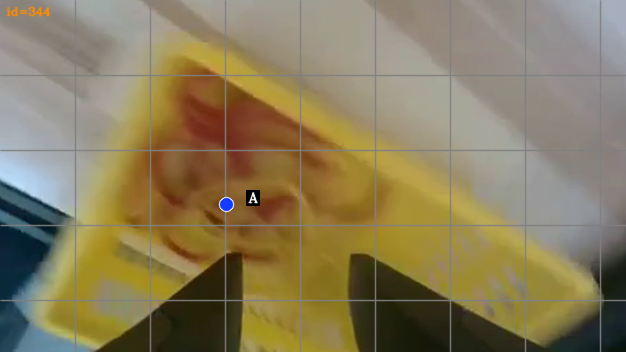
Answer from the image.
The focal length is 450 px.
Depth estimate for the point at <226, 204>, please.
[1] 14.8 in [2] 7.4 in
2
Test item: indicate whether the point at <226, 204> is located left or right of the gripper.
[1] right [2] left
2
